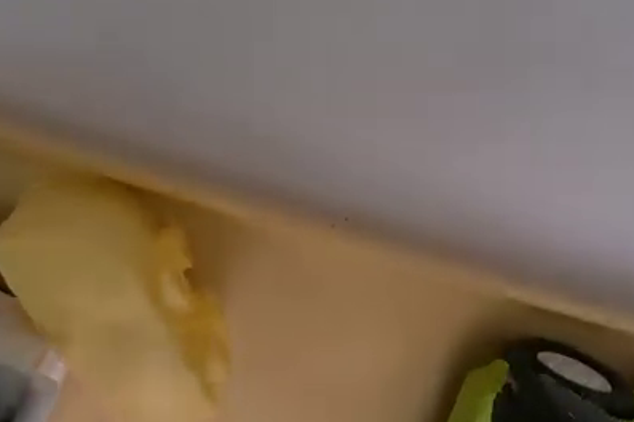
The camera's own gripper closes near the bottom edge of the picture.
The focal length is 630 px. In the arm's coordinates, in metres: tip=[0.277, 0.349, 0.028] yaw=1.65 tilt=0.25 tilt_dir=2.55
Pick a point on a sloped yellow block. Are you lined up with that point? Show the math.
Sloped yellow block: at (93, 269)
Where the gripper would land: (204, 268)
Offset right in the image: about -0.023 m
Offset up in the image: about 0.013 m
Image right, in the arm's axes = (cos(yaw), sin(yaw)) = (cos(1.65), sin(1.65)) = (-0.079, 0.997)
Image up, in the arm's axes = (-sin(yaw), cos(yaw)) = (-0.997, -0.079)
Move = offset right * image right + offset up * image up = -0.023 * (-0.079, 0.997) + 0.013 * (-0.997, -0.079) = (-0.011, -0.024) m
New position = tip + move = (0.277, 0.349) + (-0.011, -0.024) = (0.266, 0.325) m
Distance to move = sqrt((-0.011)^2 + (-0.024)^2) = 0.026 m
Lined up (within 0.02 m)? 0.026 >= 0.02, so no
